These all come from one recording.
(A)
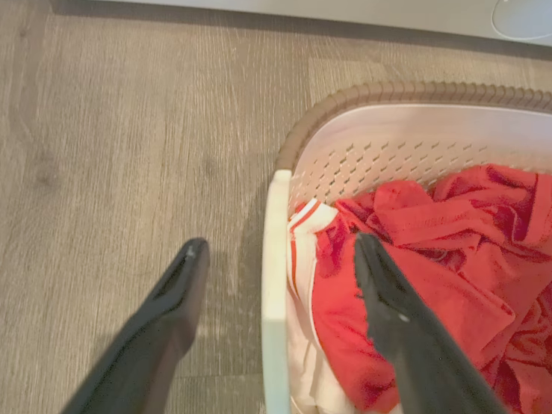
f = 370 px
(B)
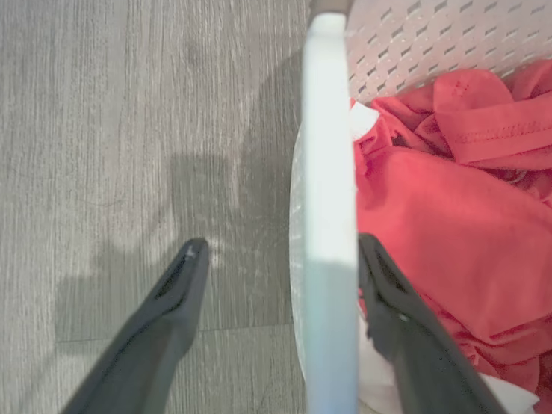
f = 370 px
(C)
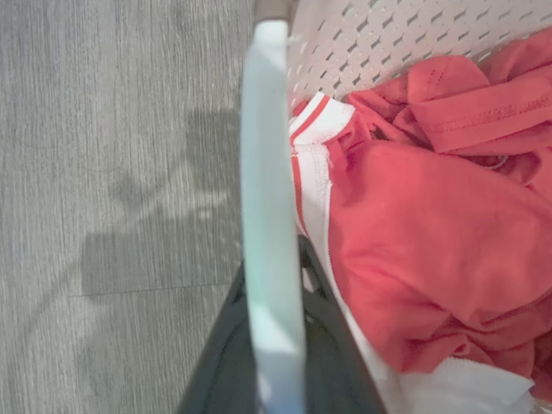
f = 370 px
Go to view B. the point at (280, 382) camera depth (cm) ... 23.0
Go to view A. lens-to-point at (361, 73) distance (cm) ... 38.9
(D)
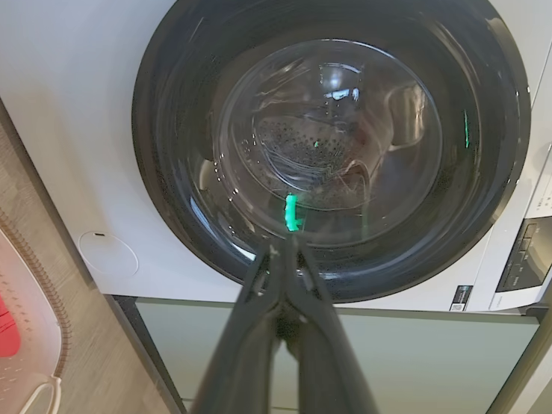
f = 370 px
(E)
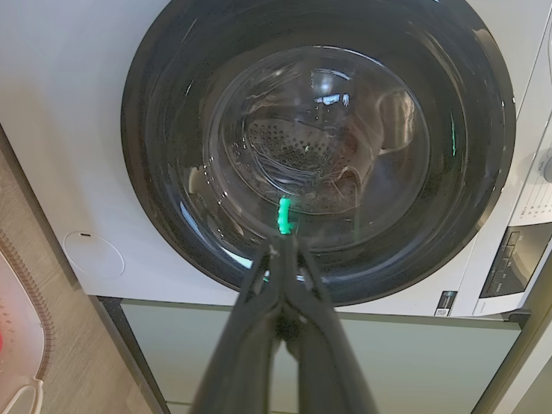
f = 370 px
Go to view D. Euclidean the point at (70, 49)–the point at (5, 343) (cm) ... 36.5
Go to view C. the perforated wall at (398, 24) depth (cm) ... 15.1
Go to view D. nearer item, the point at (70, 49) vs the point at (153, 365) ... point at (70, 49)
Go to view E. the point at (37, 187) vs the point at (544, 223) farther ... point at (37, 187)
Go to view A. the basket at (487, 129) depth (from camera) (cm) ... 23.2
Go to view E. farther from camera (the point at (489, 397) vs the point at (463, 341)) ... point at (489, 397)
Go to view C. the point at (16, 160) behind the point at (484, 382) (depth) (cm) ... 6.2
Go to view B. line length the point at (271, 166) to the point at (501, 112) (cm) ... 13.6
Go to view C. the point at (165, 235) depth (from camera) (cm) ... 24.3
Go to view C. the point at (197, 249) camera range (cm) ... 24.5
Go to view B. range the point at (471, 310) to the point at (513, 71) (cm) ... 13.5
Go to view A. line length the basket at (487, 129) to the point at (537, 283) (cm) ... 12.8
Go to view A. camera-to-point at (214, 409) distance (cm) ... 27.9
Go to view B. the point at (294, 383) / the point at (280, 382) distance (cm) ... 0.9
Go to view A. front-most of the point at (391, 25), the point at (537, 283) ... point at (537, 283)
